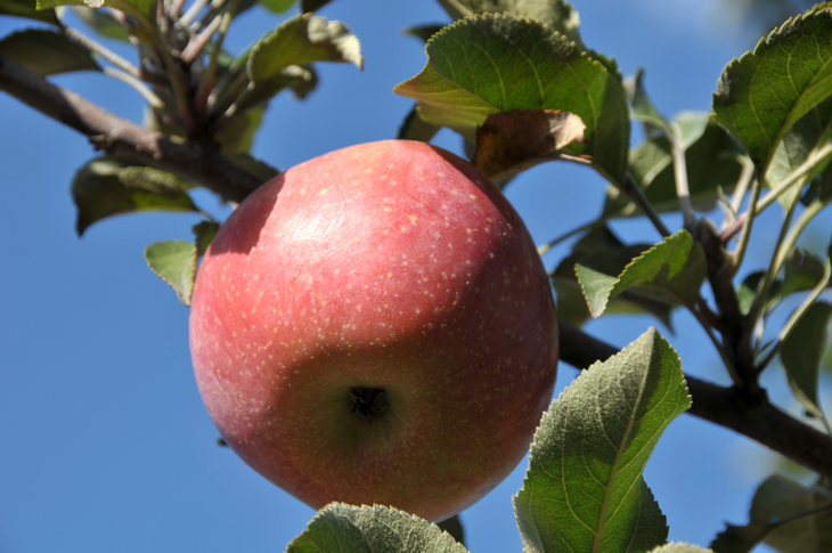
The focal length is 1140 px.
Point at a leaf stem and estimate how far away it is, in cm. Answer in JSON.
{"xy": [773, 268], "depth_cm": 27.0}
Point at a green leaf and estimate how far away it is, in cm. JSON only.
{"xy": [521, 82], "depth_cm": 24.6}
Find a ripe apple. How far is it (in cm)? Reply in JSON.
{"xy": [375, 332], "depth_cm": 21.5}
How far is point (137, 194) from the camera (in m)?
0.295
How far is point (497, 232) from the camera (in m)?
0.231
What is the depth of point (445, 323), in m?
0.217
